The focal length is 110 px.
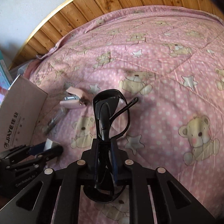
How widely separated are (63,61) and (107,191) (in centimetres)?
43.4

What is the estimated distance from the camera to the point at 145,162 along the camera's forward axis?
0.113 metres

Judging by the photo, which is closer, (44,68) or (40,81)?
(40,81)

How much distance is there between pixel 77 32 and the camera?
0.417 m

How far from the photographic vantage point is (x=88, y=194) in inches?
3.29

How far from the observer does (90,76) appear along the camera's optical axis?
22.9cm

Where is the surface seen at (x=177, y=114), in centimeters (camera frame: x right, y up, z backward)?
(8.6, -0.3, -12.1)

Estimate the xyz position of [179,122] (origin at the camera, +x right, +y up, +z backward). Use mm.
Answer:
(87, -13, -116)

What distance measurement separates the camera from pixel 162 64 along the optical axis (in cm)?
16.4

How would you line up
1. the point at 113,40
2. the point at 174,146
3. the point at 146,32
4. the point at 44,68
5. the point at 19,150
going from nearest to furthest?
the point at 174,146 < the point at 19,150 < the point at 146,32 < the point at 113,40 < the point at 44,68

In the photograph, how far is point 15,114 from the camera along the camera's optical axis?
194 mm

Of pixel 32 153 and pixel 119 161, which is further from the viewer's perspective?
pixel 32 153

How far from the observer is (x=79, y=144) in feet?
0.536

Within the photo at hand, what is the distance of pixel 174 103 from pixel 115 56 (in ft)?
0.562

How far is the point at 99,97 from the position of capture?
0.443 feet

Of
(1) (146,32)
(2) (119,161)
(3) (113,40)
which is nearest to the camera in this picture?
(2) (119,161)

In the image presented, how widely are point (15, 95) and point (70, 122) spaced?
0.190 metres

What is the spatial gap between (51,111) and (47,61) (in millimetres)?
398

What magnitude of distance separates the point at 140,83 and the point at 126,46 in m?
0.133

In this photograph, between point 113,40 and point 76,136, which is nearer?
point 76,136

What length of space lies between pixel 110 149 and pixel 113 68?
0.167m

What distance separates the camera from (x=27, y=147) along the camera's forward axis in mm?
150

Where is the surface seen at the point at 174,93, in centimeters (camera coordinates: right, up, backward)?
(9.0, 2.7, -13.4)
